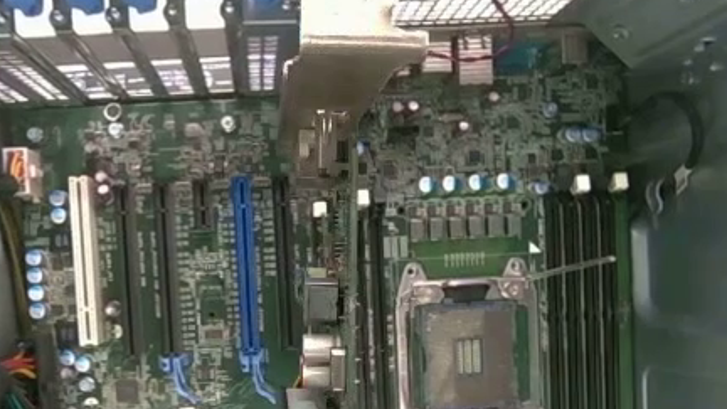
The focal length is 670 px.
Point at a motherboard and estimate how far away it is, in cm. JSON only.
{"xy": [207, 275], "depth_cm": 34.8}
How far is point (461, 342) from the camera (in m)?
0.352
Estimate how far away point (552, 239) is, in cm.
35.1
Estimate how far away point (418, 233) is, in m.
0.348
